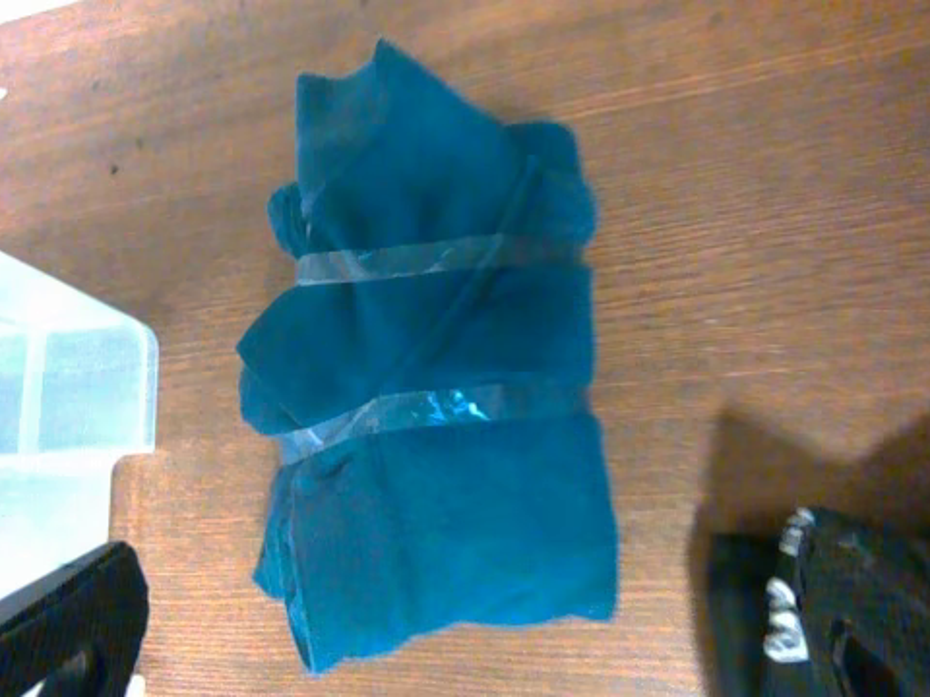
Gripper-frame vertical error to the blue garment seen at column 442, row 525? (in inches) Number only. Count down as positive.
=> 2.7
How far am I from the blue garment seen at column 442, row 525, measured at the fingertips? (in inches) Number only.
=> 4.5
